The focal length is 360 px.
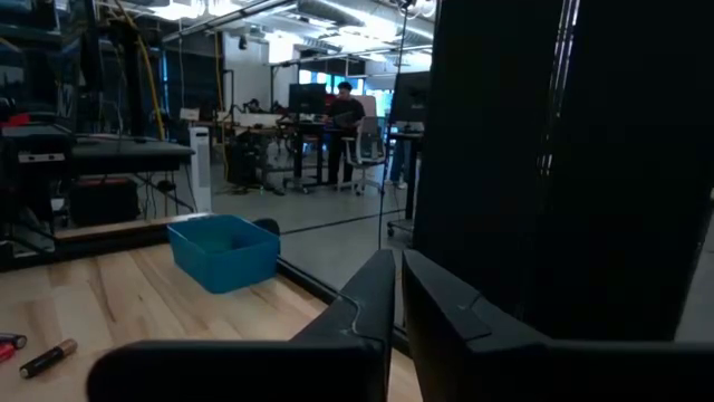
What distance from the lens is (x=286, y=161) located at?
5.368 metres

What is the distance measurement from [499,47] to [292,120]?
3.735m

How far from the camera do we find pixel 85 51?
0.866m

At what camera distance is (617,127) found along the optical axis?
3.578 ft

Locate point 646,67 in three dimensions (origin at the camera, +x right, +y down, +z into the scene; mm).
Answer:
(820, -388, 1027)

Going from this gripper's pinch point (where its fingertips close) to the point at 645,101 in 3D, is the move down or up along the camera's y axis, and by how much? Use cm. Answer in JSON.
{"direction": "up", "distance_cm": 31.2}

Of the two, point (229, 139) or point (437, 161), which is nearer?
point (437, 161)

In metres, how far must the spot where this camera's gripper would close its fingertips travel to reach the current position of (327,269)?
2.553

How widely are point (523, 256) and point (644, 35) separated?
2.526ft

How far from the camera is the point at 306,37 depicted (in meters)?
5.166

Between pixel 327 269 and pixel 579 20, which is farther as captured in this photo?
pixel 327 269

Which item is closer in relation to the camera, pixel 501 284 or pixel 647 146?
pixel 647 146

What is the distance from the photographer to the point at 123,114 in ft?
4.007

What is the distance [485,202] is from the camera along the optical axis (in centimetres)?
142.0

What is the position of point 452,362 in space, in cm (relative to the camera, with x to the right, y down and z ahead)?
(1.5, 2.7, 6.0)

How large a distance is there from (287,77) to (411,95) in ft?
9.279

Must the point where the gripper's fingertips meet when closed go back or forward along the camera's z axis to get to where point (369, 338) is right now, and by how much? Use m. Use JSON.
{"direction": "back", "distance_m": 0.052}

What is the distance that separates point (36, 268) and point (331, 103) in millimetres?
4385

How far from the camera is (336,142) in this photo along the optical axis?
16.235ft

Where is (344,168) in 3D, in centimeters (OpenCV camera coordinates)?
(-23.4, -49.0, 513.3)

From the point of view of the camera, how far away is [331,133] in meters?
4.820

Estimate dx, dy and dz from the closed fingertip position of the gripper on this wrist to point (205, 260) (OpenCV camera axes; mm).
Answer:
(-232, 64, 406)

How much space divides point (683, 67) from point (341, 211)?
3359mm

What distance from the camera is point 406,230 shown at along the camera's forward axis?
329.2 centimetres

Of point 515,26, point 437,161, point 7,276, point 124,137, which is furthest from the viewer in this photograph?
point 437,161

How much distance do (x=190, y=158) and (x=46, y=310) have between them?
677 millimetres

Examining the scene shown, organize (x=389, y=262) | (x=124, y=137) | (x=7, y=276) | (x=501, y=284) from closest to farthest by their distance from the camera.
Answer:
1. (x=389, y=262)
2. (x=7, y=276)
3. (x=124, y=137)
4. (x=501, y=284)
